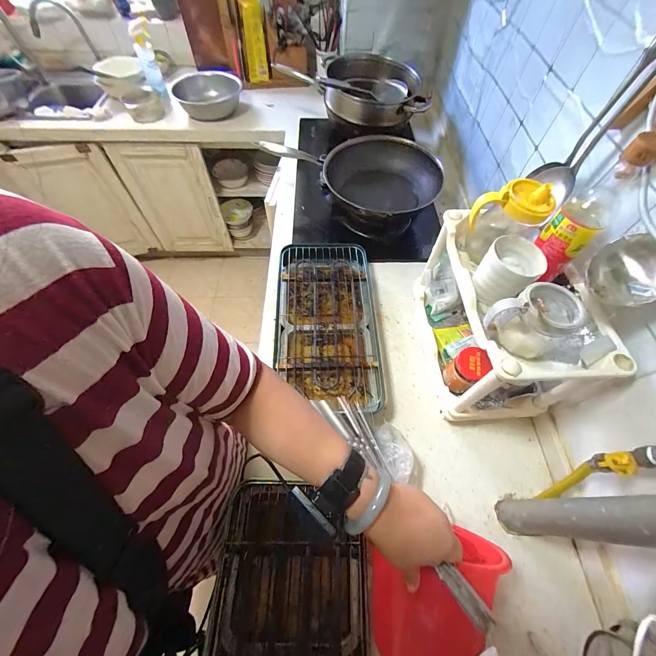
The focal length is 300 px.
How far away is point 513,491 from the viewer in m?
0.567

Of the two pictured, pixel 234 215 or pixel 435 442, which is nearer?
pixel 435 442

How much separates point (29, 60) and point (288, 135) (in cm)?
135.9

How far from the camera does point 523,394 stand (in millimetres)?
587

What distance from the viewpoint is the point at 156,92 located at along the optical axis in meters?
1.286

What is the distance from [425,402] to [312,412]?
366 millimetres

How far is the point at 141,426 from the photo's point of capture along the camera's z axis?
0.795 feet

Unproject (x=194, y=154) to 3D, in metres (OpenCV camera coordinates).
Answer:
(-0.613, -0.797, 1.379)

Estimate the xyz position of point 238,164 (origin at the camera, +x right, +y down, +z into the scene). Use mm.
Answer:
(-500, -915, 1681)

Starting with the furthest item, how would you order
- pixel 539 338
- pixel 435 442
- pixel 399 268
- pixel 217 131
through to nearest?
pixel 217 131, pixel 399 268, pixel 435 442, pixel 539 338

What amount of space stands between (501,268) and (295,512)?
50.9 cm

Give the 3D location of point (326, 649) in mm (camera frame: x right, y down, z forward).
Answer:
(-2, 460, 430)

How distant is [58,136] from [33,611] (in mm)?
1805

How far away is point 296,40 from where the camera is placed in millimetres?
1360

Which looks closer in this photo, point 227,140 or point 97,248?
point 97,248

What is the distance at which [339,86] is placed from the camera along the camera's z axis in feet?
3.030

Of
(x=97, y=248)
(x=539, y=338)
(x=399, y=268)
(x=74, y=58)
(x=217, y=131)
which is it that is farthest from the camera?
(x=74, y=58)

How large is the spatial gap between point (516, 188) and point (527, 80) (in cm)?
45.4

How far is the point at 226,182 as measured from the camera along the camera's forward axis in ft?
5.303

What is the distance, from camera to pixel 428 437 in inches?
23.91

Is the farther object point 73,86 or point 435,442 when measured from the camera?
point 73,86

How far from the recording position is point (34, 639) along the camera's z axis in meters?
0.200

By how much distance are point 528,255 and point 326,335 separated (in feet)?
1.366
